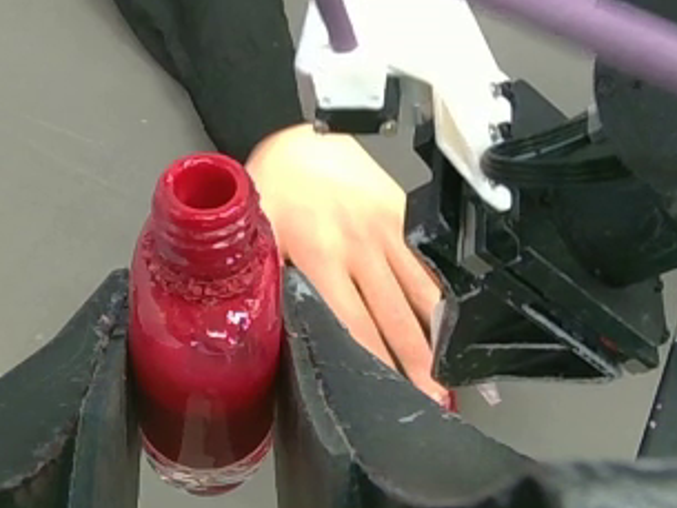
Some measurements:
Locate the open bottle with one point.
x=203, y=356
